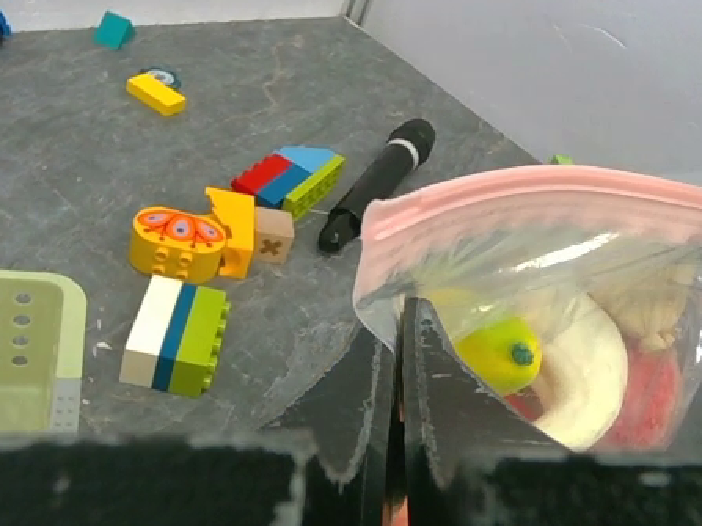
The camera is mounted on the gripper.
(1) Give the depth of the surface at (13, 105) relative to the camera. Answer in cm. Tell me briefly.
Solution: Along the camera's viewing axis, the surface at (13, 105) is 57.9 centimetres out.
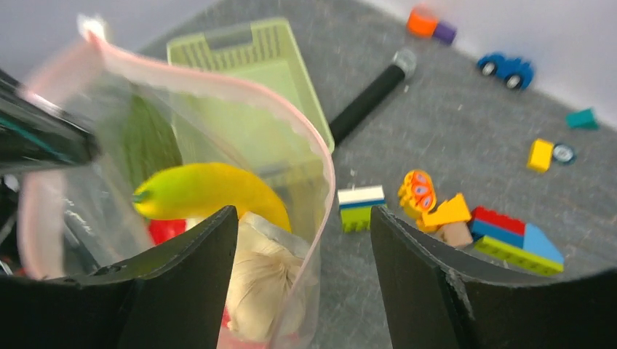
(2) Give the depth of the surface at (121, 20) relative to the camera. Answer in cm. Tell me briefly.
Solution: Along the camera's viewing axis, the surface at (121, 20) is 64.5 centimetres out.
